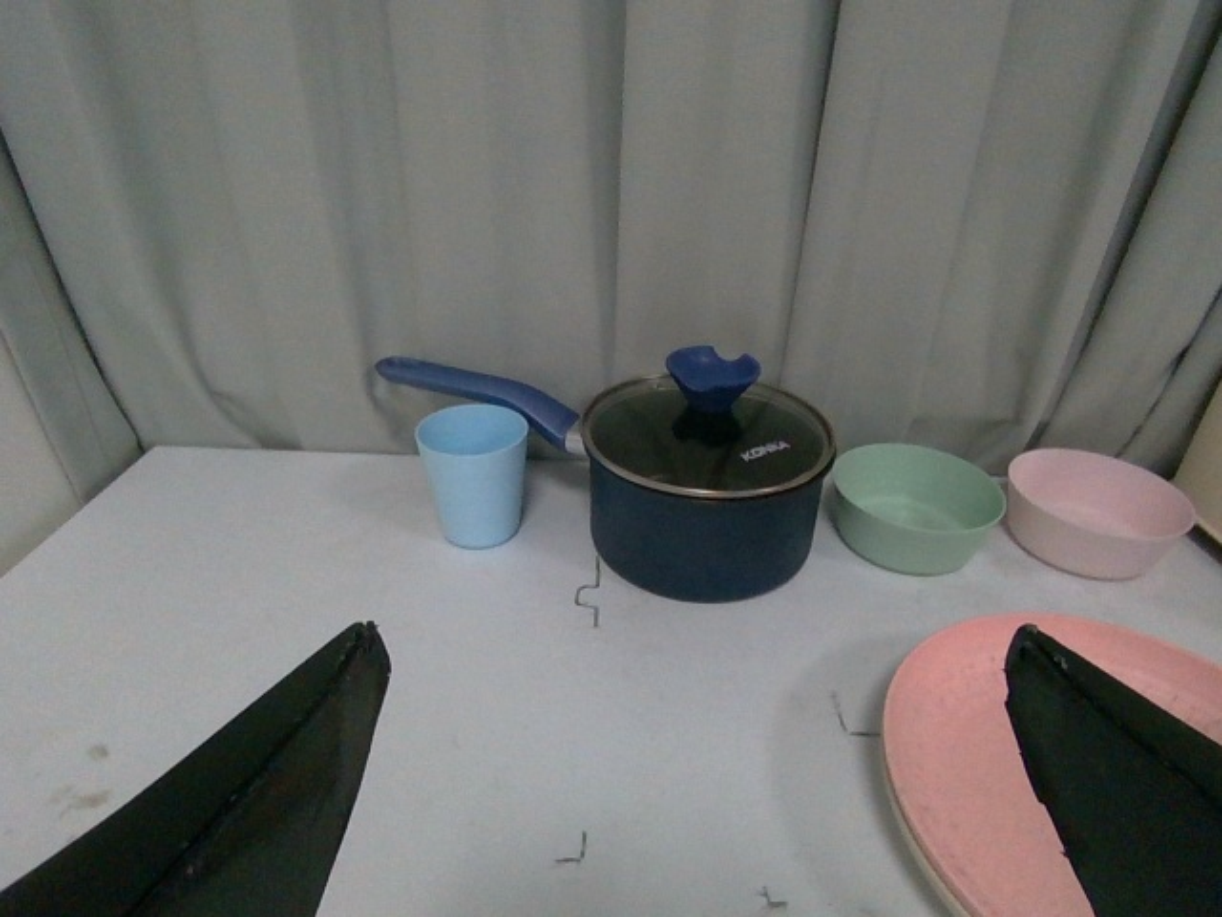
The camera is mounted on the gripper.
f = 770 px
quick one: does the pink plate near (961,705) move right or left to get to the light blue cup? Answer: left
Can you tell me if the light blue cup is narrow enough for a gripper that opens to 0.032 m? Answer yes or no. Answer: no
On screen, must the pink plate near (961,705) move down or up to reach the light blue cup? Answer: up
